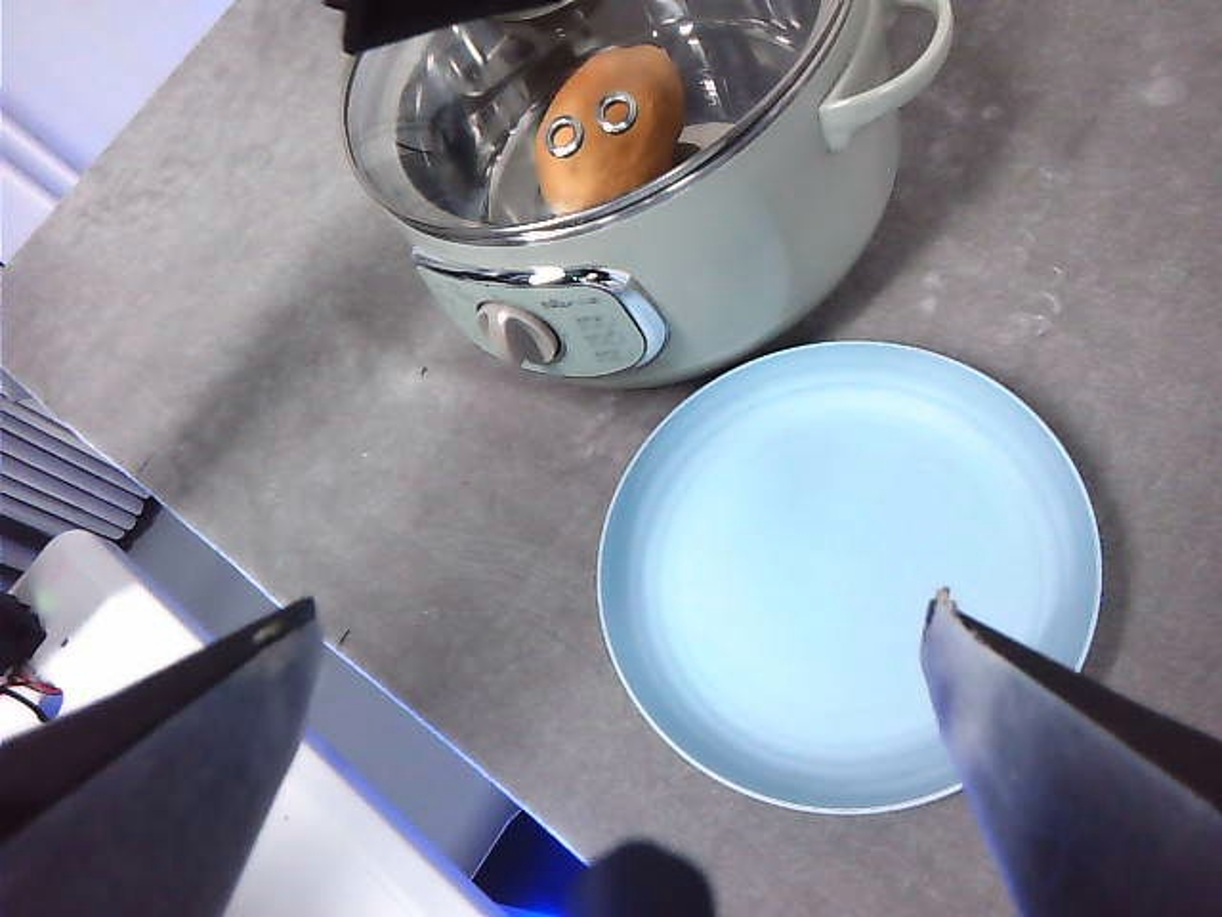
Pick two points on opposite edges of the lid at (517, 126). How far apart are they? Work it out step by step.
Real span: about 21.0 cm
Opposite edges: (353, 163), (818, 59)
Span in the image = sqrt((818 - 353)^2 + (163 - 59)^2) = 476 px
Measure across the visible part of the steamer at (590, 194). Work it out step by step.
Real span: about 23.3 cm
Opposite edges: (371, 194), (888, 194)
Span in the image = 888 - 371 = 517 px
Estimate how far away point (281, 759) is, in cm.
11.6
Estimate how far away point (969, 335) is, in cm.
39.8
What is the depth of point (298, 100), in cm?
68.5
